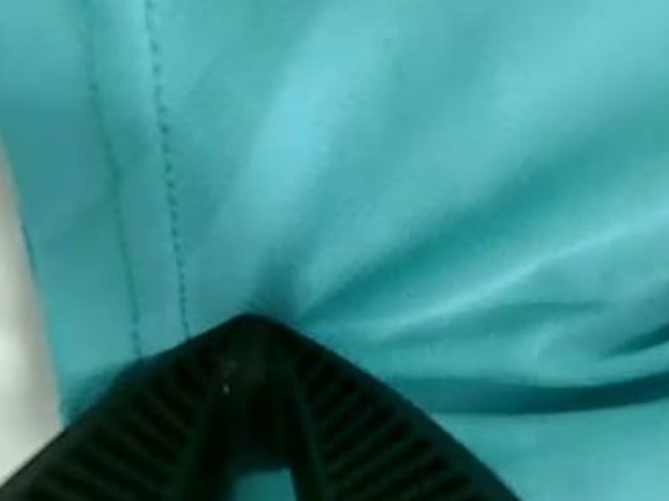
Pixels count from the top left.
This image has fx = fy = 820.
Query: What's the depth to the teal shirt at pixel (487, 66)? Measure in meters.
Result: Roughly 0.113 meters from the viewpoint.
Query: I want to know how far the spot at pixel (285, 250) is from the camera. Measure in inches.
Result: That's 4.7 inches.
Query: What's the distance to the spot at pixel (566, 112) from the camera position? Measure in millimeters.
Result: The camera is 118 millimeters from the spot at pixel (566, 112).
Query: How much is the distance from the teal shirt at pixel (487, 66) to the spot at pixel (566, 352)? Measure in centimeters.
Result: ~5.4 centimeters
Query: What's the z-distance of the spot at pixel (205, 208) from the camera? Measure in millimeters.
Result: Its depth is about 112 millimeters.
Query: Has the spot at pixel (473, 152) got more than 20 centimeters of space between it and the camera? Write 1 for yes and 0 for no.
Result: 0
